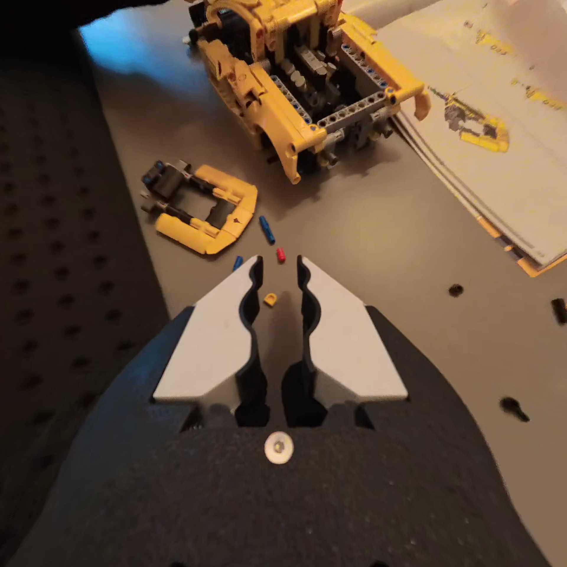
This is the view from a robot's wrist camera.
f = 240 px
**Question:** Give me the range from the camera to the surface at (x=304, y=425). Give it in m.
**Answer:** 0.149 meters

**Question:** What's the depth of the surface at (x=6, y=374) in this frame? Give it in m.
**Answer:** 0.136 meters

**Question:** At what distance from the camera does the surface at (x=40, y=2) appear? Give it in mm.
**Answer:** 197 millimeters

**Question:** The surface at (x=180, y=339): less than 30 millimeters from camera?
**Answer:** no

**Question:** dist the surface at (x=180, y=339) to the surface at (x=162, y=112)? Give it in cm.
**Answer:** 25.4 centimeters

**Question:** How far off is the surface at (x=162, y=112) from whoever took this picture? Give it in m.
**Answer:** 0.232 meters

